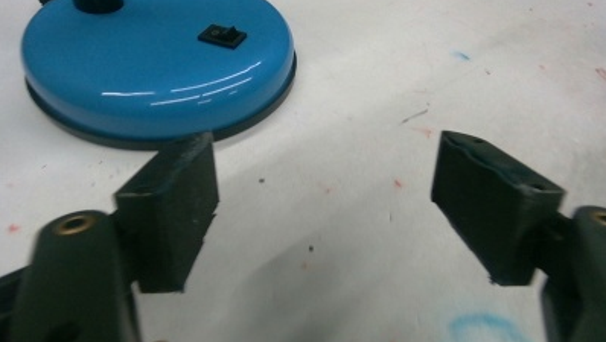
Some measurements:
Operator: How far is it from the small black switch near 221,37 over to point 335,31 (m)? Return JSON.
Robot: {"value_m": 0.099}
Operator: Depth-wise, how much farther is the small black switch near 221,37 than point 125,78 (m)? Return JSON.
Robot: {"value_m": 0.024}
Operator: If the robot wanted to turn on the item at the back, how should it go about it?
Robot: Press the rocker switch gently
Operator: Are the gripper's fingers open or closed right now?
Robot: Open
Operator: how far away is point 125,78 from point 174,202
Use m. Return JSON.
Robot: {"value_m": 0.106}
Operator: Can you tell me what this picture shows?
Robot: Two dark gripper fingers are spread apart over a white surface with scattered coloured marks, and a glossy blue rounded base with a black switch sits at the upper left.
